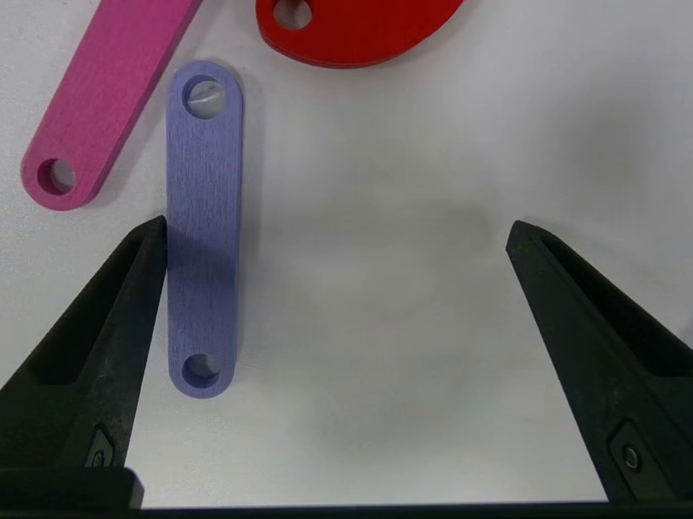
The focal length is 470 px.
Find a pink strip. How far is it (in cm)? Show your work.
Pixel: (131, 38)
Opposite edges: (65, 72), (139, 112)
Size in pixels = sqrt((139 - 65)^2 + (112 - 72)^2) = 84 px
Real size: about 1.9 cm
Distance = focal length * real size / size in pixels = 470 * 1.9 / 84 = 10.6 cm
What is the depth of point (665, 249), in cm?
12.8
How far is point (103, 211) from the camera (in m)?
0.12
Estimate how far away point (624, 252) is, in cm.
12.7
